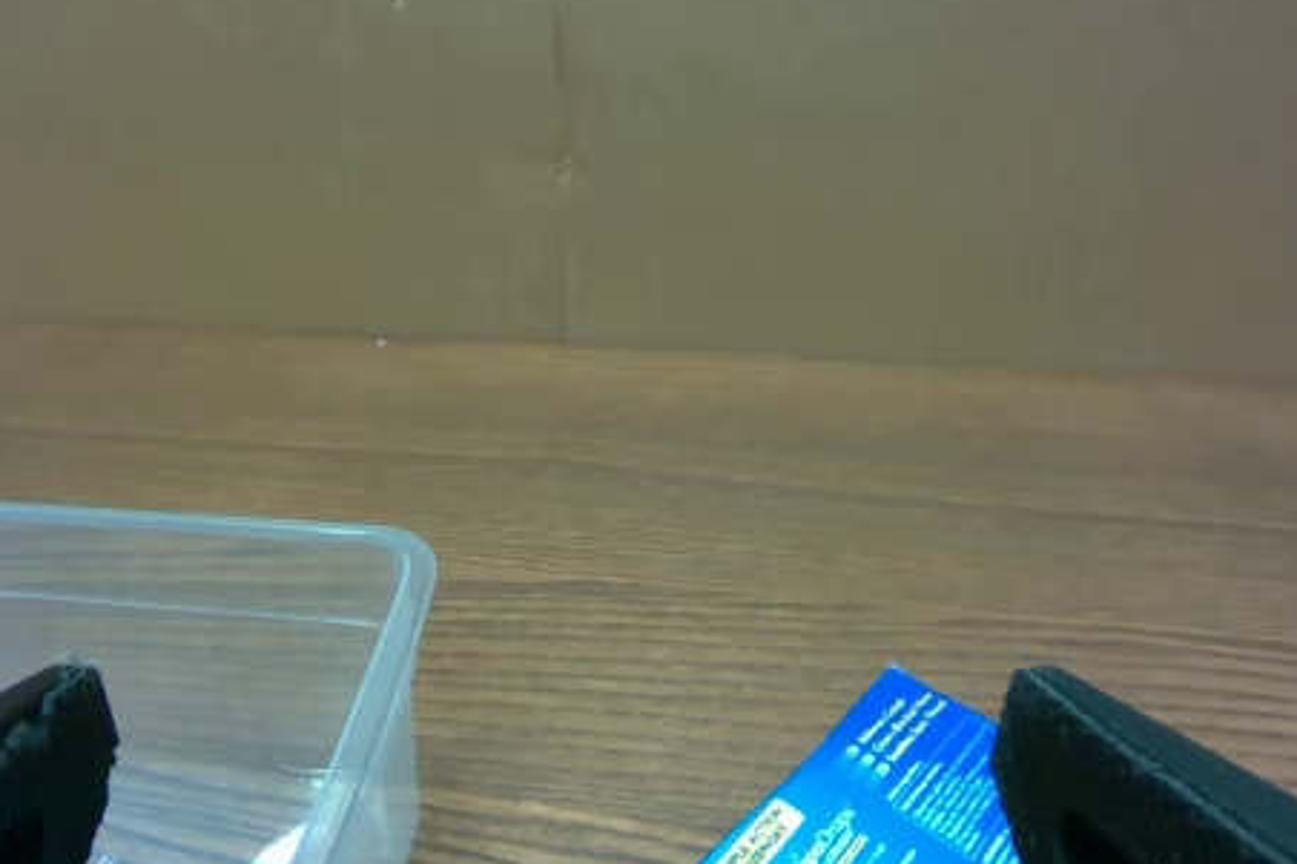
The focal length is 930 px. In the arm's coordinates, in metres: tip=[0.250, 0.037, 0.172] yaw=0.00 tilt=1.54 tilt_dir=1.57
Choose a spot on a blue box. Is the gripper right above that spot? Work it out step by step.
Blue box: at (882, 822)
Spot straight below the gripper: below the picture
Error right in the picture ≈ 0.095 m
Error up in the picture ≈ 0.111 m
Picture right, in the arm's axes = (cos(yaw), sin(yaw)) = (cos(0.00), sin(0.00)) = (1.000, 0.000)
Picture up, in the arm's axes = (-sin(yaw), cos(yaw)) = (0.000, 1.000)
Move = error right × picture right + error up × picture up = 0.095 × (1.000, 0.000) + 0.111 × (0.000, 1.000) = (0.095, 0.111) m
Goal = tip + move = (0.250, 0.037) + (0.095, 0.111) = (0.345, 0.148) m
Length of the move = √(0.095² + 0.111²) = 0.146 m
Lined up (within 0.02 m)? 0.146 ≥ 0.02, so no
